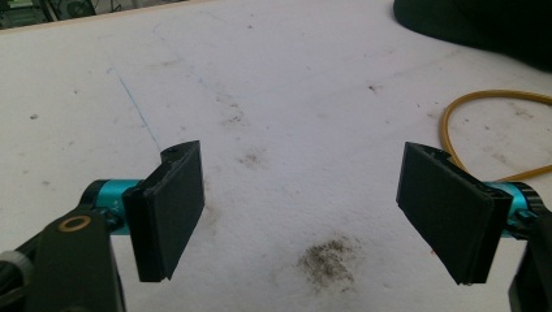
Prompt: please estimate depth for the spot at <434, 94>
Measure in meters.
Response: 0.247 m

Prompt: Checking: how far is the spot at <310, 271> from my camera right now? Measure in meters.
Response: 0.133 m

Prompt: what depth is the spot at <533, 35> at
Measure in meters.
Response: 0.286 m

